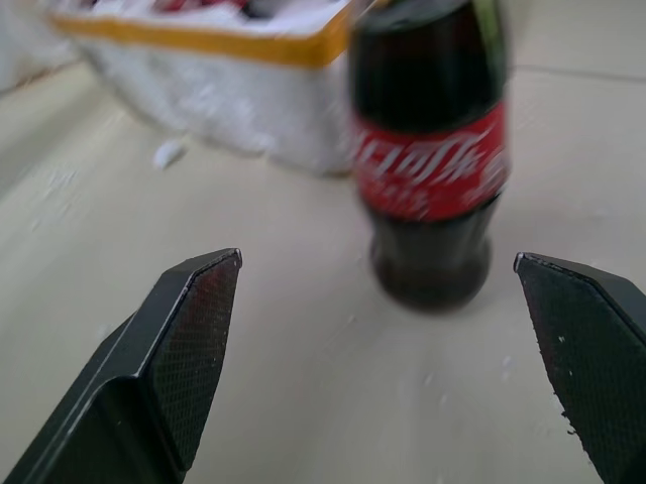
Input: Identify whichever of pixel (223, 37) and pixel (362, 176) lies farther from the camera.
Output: pixel (223, 37)
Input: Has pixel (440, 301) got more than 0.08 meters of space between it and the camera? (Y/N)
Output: Y
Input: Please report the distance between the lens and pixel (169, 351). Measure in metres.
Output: 0.062 meters
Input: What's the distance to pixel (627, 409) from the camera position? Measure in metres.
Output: 0.064 meters
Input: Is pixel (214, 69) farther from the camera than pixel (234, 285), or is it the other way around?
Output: pixel (214, 69)
